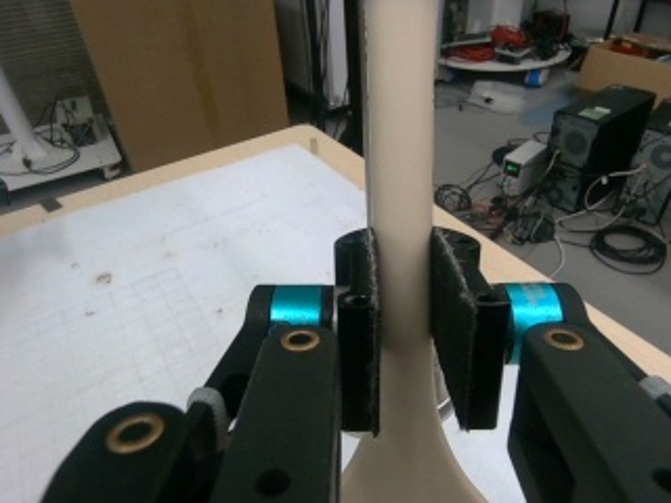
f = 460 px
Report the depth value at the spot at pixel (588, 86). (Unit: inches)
around 91.5 in
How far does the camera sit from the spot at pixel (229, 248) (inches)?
around 21.7 in
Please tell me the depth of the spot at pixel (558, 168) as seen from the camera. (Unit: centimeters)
around 160.8 cm
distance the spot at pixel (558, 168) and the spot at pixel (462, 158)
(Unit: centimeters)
around 52.7 cm
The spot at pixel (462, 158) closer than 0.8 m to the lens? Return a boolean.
false
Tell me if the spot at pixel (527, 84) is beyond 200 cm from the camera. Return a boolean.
true
